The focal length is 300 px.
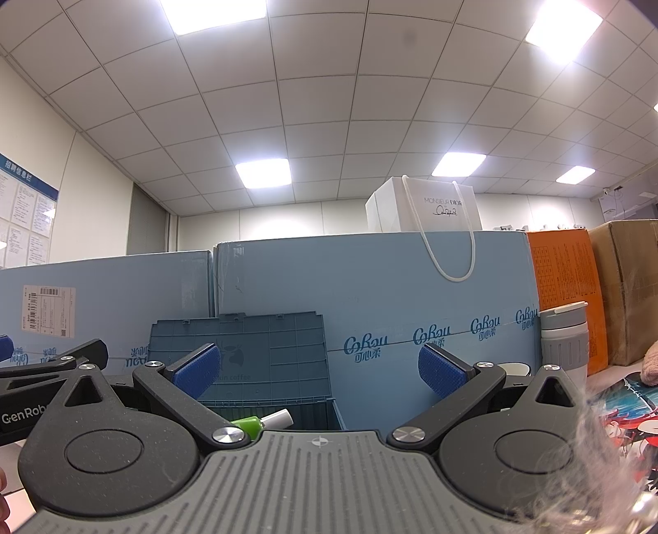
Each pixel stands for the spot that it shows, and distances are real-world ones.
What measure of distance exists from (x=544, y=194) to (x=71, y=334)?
5.906 metres

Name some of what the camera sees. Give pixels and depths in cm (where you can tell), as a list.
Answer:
- green-and-white plastic tube [263,423]
- blue plastic crate [246,362]: 30.4 cm

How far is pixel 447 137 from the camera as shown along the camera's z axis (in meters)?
2.795

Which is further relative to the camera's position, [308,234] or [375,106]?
[308,234]

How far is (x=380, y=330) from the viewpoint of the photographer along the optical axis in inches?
13.94

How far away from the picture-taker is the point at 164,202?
3.727m

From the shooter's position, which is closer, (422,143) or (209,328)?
(209,328)

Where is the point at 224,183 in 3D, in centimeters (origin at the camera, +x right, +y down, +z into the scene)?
(-112.1, -107.9, 349.7)

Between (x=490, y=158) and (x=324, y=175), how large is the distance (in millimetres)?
2113

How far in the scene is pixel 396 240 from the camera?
38.0 centimetres

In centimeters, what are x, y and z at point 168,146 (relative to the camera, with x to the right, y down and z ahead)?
(-143.7, -122.5, 254.5)

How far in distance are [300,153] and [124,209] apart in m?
2.045

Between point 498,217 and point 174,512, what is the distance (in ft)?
16.478

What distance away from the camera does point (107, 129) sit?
6.712ft

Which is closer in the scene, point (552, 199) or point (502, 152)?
point (502, 152)

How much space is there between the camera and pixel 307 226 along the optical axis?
165.46 inches

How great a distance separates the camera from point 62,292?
335 mm

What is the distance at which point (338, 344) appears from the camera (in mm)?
346
